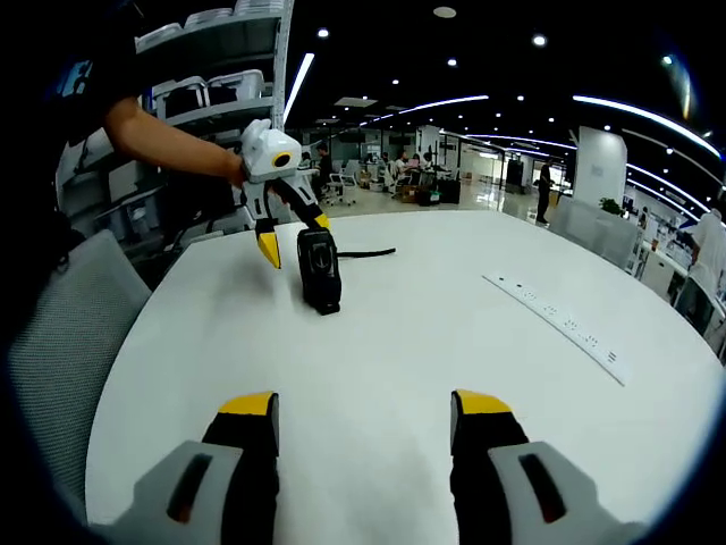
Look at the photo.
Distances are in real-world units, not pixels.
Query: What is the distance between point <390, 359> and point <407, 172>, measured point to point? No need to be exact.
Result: around 5298 mm
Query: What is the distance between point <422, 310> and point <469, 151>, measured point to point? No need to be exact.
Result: around 6197 mm
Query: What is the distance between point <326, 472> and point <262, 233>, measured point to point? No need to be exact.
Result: around 289 mm
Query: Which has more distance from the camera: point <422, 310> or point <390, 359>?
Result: point <422, 310>
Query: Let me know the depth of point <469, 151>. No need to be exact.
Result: around 4951 mm
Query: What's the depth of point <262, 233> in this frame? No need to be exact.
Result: around 302 mm
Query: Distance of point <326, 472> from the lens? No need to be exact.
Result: around 123 mm
